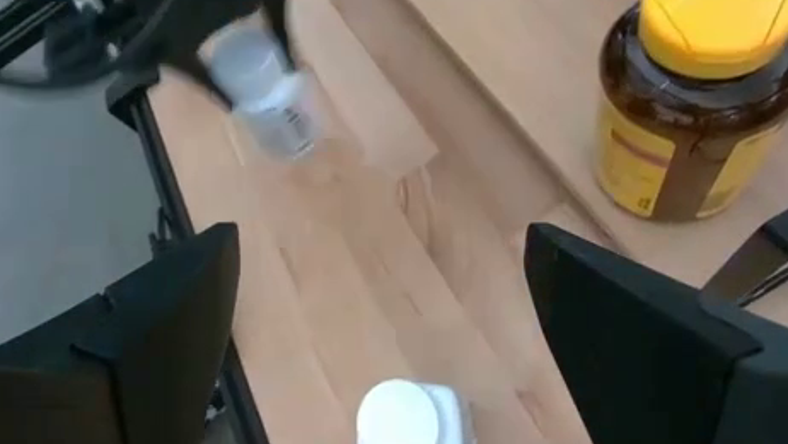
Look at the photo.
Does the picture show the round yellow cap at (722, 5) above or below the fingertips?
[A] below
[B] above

B

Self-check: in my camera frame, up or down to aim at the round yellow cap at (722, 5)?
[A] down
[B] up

B

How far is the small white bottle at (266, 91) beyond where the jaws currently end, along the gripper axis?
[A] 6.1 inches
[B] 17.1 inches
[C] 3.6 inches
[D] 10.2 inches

D

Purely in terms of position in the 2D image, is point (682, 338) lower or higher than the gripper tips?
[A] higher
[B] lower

B

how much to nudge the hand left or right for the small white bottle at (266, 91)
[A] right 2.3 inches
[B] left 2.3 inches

B

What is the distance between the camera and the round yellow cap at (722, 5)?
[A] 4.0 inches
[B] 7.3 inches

B

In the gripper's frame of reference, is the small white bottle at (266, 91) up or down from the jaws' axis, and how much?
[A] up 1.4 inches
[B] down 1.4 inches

B

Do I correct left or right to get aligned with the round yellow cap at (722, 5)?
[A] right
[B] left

A

